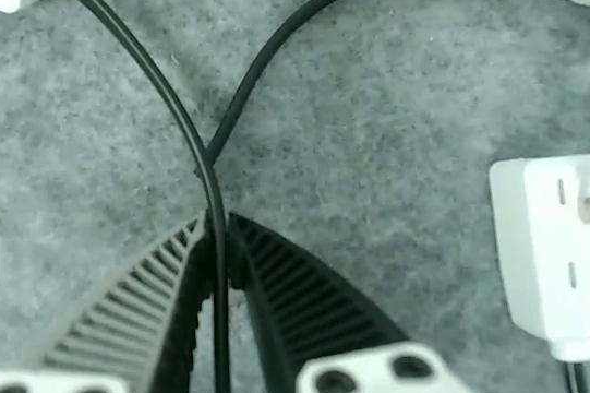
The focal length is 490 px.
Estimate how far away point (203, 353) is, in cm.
13.6
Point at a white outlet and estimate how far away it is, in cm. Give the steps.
Pixel: (562, 247)
Endpoints: (552, 157), (552, 355)
Span in the image = 355 - 157 = 198 px
True span ≈ 5.7 cm
Depth = focal length · true span / span in the image = 490 · 5.7 / 198 = 14.1 cm
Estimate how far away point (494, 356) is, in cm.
14.6
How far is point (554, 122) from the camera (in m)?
0.15
